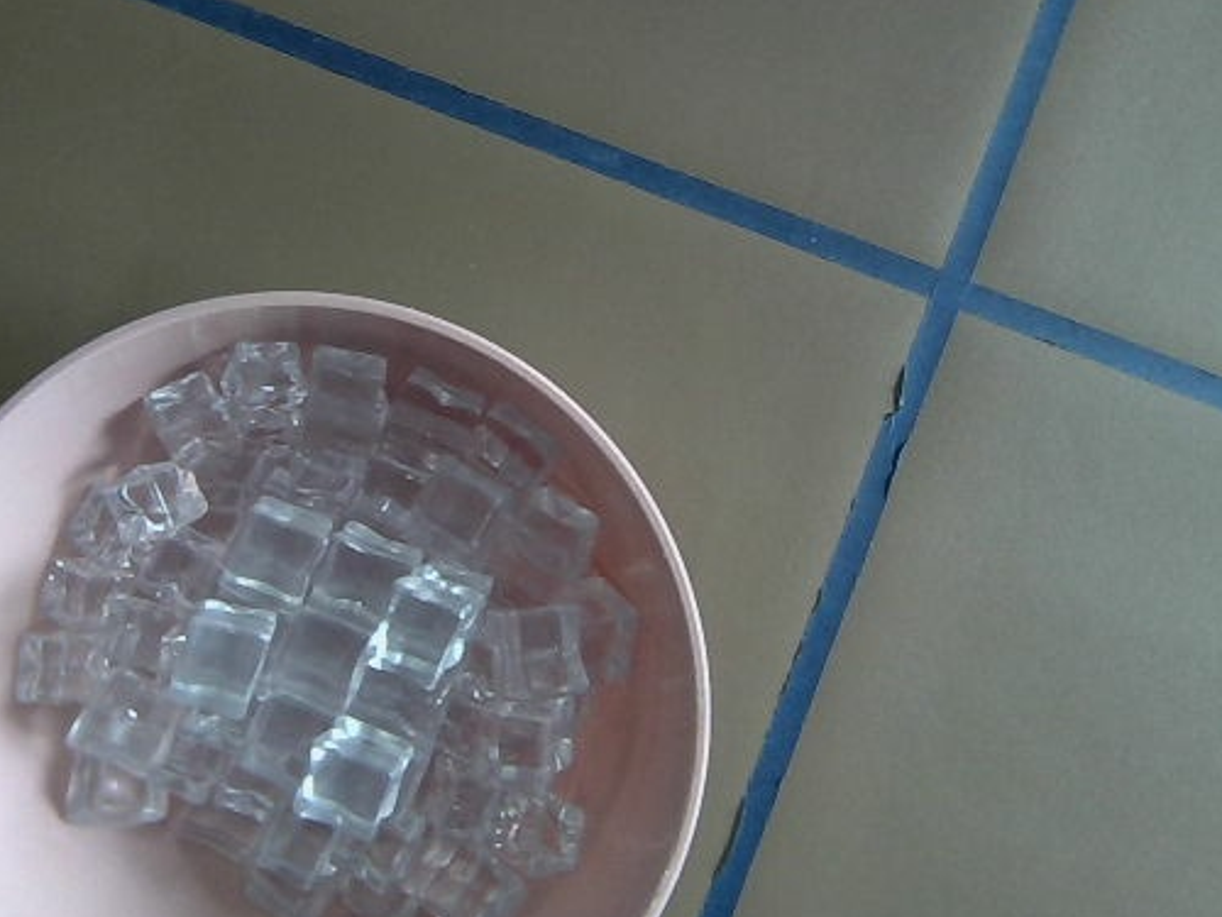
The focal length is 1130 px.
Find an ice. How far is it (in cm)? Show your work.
Location: (221, 659)
Opposite edges: (203, 710), (237, 608)
Apparent size = √((237 − 203)² + (710 − 608)²) = 108 px
Actual size ≈ 3.1 cm
Distance from the camera = focal length × actual size ÷ apparent size = 1130 × 3.1 ÷ 108 = 32.4 cm
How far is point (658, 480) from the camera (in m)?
0.37
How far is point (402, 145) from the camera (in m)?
0.37
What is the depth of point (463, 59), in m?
0.37
